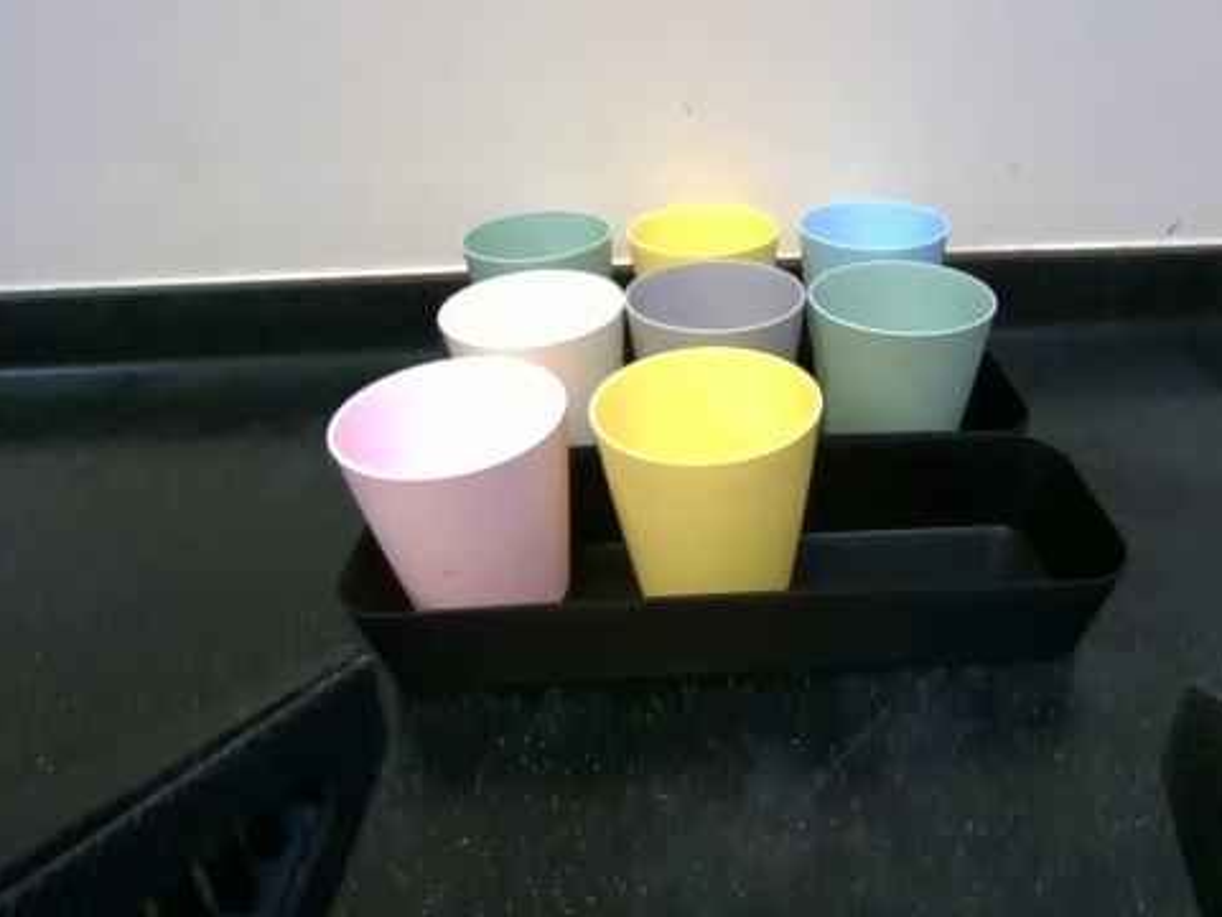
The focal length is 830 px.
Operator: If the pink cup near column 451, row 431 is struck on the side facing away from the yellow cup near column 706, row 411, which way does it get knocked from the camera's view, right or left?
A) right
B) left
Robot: A
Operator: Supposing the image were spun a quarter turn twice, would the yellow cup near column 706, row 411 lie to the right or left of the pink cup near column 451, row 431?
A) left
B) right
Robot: A
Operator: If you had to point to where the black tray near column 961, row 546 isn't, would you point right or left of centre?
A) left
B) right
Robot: A
